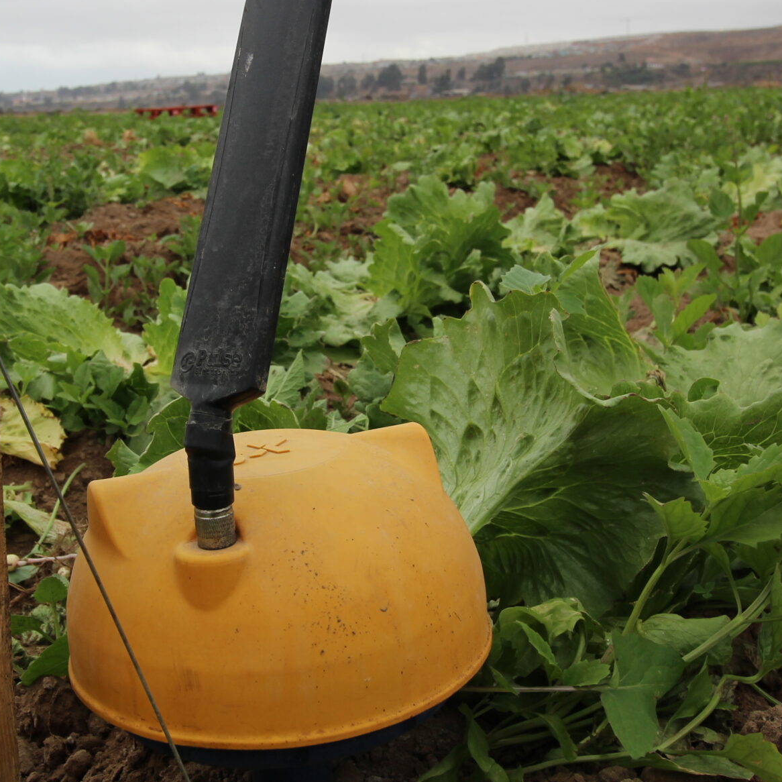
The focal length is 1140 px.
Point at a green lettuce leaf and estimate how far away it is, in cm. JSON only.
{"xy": [536, 451], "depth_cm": 56.7}
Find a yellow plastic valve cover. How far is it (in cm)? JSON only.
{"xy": [282, 596], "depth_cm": 42.3}
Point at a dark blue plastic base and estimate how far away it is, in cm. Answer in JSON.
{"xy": [294, 774], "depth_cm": 49.8}
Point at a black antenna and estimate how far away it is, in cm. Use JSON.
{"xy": [248, 222], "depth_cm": 40.8}
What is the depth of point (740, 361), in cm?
72.1
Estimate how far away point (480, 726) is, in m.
0.563
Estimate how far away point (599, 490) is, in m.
0.565
